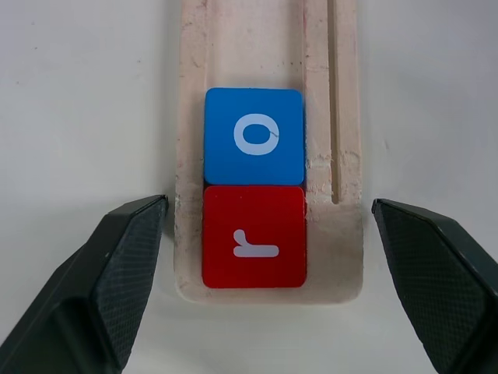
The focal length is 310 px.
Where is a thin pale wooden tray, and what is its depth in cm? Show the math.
Position in the image: (239, 43)
Edges: (177, 151), (359, 151)
Size in pixels = 359 - 177 = 182 px
True size ≈ 6.1 cm
Depth = focal length · true size / size in pixels = 310 · 6.1 / 182 = 10.4 cm
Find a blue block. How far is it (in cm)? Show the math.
Position in the image: (253, 125)
Edges: (205, 136), (303, 136)
Size in pixels = 303 - 205 = 98 px
True size ≈ 3.1 cm
Depth = focal length · true size / size in pixels = 310 · 3.1 / 98 = 9.8 cm
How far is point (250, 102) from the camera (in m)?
0.10
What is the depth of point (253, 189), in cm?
9.5
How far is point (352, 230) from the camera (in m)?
0.10
